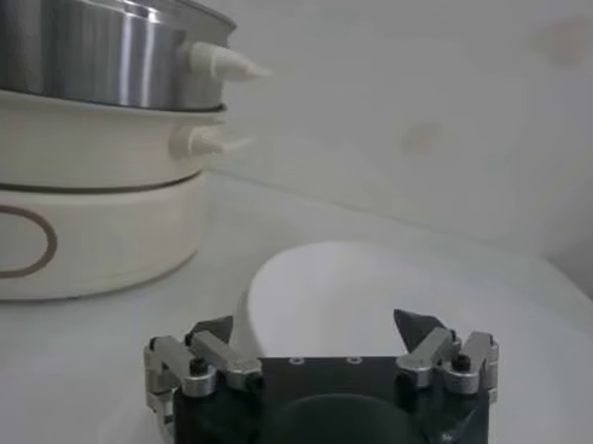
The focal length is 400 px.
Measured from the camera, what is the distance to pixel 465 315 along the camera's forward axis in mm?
402

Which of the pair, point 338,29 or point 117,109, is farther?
point 338,29

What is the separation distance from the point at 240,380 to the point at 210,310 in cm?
19.3

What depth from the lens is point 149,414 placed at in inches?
8.87

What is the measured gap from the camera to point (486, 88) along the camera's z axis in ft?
1.969

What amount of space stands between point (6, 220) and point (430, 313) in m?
0.362

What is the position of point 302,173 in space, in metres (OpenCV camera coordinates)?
(0.011, -0.083, 0.685)

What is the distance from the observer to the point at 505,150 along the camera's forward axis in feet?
2.038

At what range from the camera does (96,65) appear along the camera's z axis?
0.241m

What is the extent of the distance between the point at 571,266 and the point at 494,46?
37.9cm

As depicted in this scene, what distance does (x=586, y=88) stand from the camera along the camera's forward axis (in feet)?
1.896

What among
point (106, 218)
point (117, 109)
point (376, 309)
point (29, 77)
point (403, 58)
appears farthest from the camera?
point (403, 58)

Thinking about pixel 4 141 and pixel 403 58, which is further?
pixel 403 58

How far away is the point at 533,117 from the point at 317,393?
24.39 inches

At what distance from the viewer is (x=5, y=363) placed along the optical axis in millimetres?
236

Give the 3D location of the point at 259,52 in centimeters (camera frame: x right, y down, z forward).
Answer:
(-6.1, -27.7, 65.4)

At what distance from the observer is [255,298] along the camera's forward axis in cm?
30.7

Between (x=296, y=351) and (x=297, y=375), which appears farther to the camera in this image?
(x=296, y=351)

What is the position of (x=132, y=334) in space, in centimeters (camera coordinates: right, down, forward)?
(-11.7, 8.1, 28.2)

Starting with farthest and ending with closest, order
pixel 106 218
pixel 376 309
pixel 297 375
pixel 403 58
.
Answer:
pixel 403 58, pixel 376 309, pixel 106 218, pixel 297 375

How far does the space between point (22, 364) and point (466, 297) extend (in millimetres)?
401

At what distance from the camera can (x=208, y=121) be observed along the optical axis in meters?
0.319

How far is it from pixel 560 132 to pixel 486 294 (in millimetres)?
335
